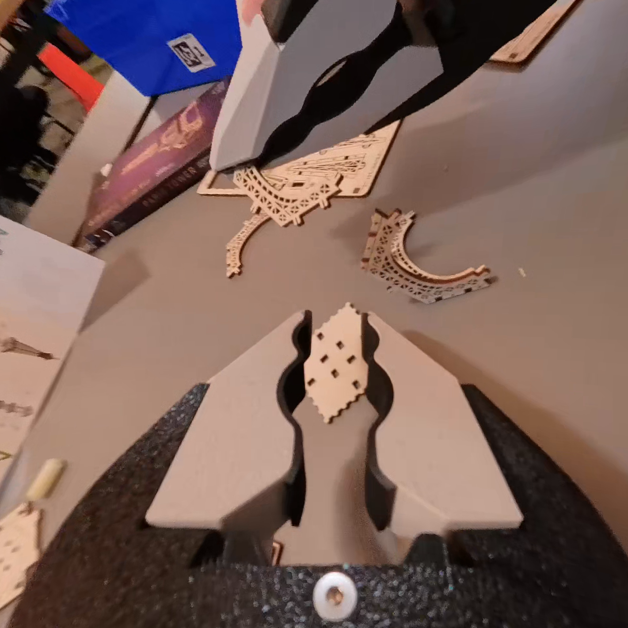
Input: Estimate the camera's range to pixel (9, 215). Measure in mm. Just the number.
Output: 2193
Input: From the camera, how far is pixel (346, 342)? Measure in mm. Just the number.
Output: 181
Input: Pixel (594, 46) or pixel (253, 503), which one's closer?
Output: pixel (253, 503)
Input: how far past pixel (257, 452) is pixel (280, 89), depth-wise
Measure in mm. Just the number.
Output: 67
